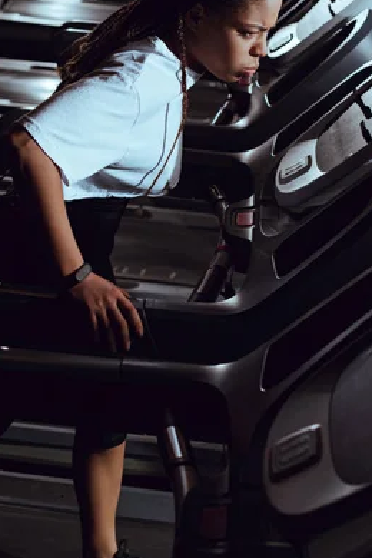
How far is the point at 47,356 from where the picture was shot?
6.14ft

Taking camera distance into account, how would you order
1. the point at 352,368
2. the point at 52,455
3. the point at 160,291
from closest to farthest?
the point at 352,368
the point at 52,455
the point at 160,291

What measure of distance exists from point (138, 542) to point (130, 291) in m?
0.80

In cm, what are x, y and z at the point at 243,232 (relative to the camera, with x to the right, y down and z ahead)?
(12, -10, 252)

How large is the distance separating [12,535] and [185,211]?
4.98 feet

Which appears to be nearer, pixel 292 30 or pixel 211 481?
pixel 211 481

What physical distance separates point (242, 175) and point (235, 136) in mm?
301

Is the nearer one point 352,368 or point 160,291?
point 352,368

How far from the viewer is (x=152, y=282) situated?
301 cm

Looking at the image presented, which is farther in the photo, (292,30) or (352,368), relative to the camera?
(292,30)

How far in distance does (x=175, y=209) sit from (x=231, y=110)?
0.34m

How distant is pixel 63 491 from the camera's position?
7.74 feet

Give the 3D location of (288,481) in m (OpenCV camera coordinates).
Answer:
(0.12, 0.23, 1.35)

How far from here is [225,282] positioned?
2338mm

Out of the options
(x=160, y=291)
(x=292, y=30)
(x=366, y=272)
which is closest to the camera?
(x=366, y=272)

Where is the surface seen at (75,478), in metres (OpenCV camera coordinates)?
(-0.19, 0.35, 2.04)

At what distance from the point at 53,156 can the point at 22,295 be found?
0.82 ft

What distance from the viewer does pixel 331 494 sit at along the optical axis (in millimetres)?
1245

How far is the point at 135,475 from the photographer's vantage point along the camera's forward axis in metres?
2.40

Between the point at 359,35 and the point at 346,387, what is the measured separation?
5.82 feet

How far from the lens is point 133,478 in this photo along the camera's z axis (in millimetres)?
2390

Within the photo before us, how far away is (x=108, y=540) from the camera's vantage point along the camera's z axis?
6.75 ft

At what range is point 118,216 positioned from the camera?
1.97m
